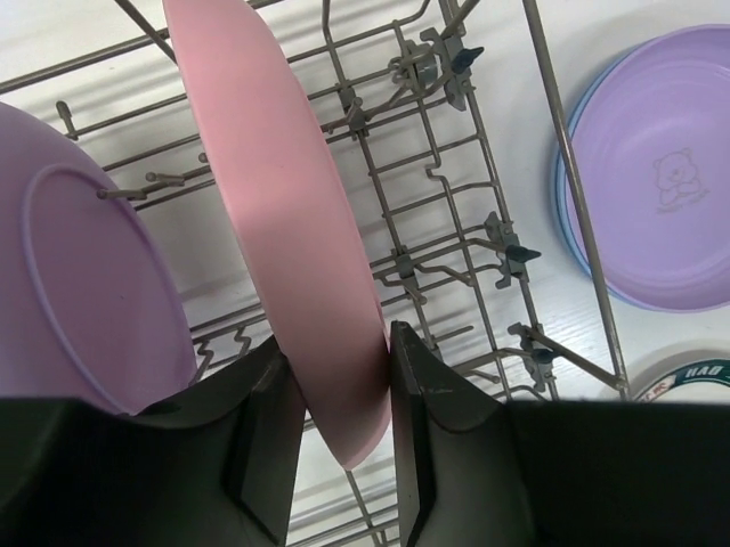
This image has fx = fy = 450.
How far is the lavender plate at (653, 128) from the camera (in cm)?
31.5
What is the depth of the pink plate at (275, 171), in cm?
10.6
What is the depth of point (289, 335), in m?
0.11
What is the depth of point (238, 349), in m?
0.34
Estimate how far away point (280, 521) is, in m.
0.10
